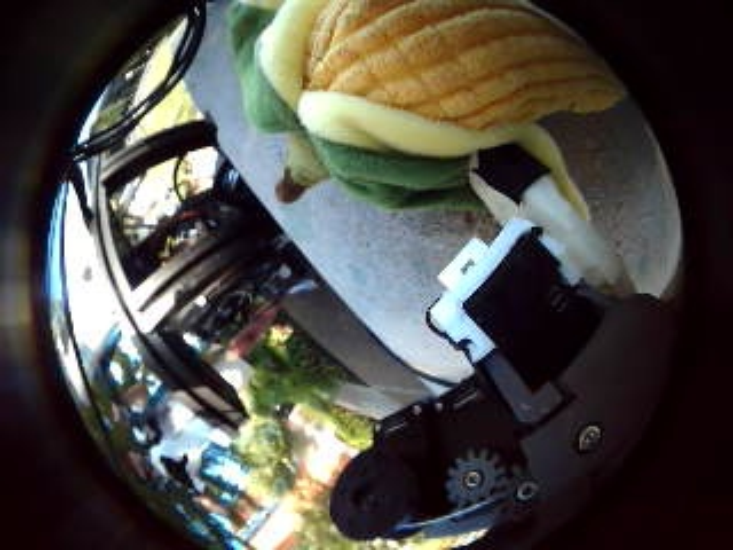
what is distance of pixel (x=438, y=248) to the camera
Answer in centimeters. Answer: approx. 9.3cm
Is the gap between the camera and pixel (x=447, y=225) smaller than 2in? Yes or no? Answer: no
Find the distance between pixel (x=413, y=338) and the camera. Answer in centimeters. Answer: approx. 15.7cm
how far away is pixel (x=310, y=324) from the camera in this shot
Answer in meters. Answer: approx. 1.587m
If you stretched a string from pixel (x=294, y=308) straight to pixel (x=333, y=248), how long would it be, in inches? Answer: approx. 61.5in
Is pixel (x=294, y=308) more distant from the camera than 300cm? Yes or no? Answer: no
